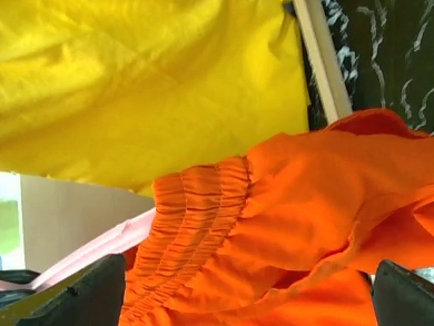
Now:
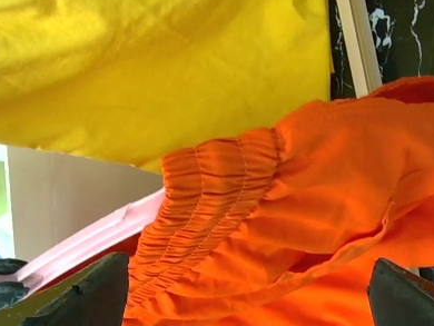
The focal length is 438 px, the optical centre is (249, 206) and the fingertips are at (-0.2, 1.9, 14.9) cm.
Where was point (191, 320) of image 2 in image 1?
out of view
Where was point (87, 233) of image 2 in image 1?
[92, 245]
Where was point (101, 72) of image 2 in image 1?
[102, 110]
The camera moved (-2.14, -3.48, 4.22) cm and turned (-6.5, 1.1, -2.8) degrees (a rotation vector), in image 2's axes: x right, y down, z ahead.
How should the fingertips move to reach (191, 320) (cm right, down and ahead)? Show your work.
Same point in image 1: out of view, so can't triangulate
Depth by eye ≈ 31.2 cm
Right of the camera = (x - centre x) × depth / focal length = (191 - 249) × 31.2 / 438 = -4.1 cm
Down from the camera = (y - centre y) × depth / focal length = (320 - 206) × 31.2 / 438 = 8.1 cm
From the fingertips = (right, down, depth) - fingertips = (-4.1, 8.1, 31.2) - (-0.2, 1.9, 14.9) = (-3.9, 6.2, 16.3) cm
Between the fingers? no
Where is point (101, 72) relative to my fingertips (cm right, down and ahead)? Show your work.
Same point in image 1: (102, 110)
Lens distortion: small
With the camera's turn undone = (102, 110) rotated by (6.5, -1.1, 2.8) degrees = (94, 48)
Disparity in y = 48 - 72 = -24 px
Pixels from centre = 48 - 206 = -158 px
Depth = (focal length × move down - pixels from centre × move ahead) / disparity = (438 × (-3.48) - (-158) × 4.22) / (-24) = (-1524.24 - (-666.76)) / (-24) = -857.48 / (-24) = 35.7 cm
Right of the camera = (x - centre x) × depth / focal length = (101 - 249) × 35.7 / 438 = -12.1 cm
Down from the camera = (y - centre y) × depth / focal length = (72 - 206) × 35.7 / 438 = -10.9 cm
From the fingertips = (right, down, depth) - fingertips = (-12.1, -10.9, 35.7) - (-0.2, 1.9, 14.9) = (-11.9, -12.8, 20.8) cm
Between the fingers? no
